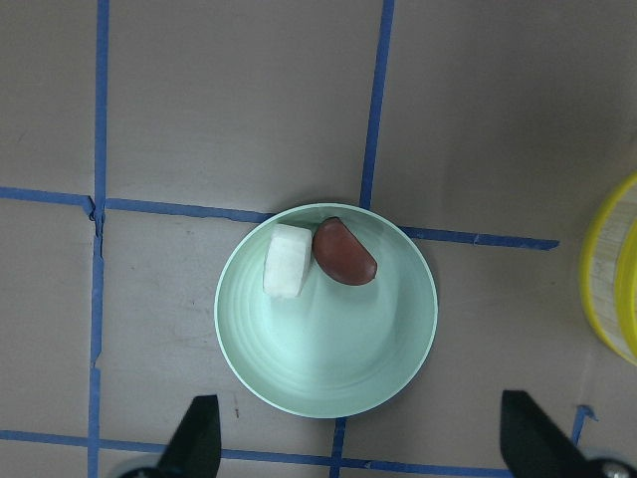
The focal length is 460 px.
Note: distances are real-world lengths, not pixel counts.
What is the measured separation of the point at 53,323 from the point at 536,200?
18.40 inches

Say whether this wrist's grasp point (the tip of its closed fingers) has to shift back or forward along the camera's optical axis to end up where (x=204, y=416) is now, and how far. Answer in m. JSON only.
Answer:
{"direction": "back", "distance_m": 0.030}

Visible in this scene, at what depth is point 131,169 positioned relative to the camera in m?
0.415

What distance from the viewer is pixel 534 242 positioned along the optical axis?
0.433m

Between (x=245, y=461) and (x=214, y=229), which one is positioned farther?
(x=245, y=461)

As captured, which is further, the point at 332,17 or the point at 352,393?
the point at 352,393

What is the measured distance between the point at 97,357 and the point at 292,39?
0.346 meters

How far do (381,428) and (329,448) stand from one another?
5.6 cm

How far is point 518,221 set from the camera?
0.429 meters

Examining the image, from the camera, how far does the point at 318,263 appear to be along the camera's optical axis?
396 millimetres

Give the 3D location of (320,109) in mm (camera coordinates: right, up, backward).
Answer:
(0, 117, -410)

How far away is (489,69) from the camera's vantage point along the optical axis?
0.406 m

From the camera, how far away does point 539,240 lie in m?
0.433

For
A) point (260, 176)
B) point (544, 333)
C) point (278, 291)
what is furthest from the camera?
point (544, 333)

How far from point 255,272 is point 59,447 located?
0.270 m

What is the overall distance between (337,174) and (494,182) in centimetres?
14.3

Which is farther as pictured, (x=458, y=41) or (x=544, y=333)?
(x=544, y=333)

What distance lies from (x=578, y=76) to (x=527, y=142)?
0.072m

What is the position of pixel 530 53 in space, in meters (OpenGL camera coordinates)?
(0.183, 0.165, -0.404)

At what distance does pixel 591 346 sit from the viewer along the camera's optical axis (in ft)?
1.482

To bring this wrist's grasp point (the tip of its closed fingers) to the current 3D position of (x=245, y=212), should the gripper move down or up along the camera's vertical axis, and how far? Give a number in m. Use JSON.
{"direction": "up", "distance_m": 0.083}

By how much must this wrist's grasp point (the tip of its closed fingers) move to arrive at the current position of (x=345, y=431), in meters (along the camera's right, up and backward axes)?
(0.012, -0.134, -0.304)

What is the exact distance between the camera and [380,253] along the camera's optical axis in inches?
16.77

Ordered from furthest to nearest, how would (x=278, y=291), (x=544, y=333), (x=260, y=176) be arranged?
(x=544, y=333), (x=260, y=176), (x=278, y=291)

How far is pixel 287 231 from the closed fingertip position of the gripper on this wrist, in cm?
24.1

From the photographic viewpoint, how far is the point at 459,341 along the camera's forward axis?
0.449 metres

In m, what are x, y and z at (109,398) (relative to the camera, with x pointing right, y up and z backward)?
(-0.207, -0.155, -0.451)
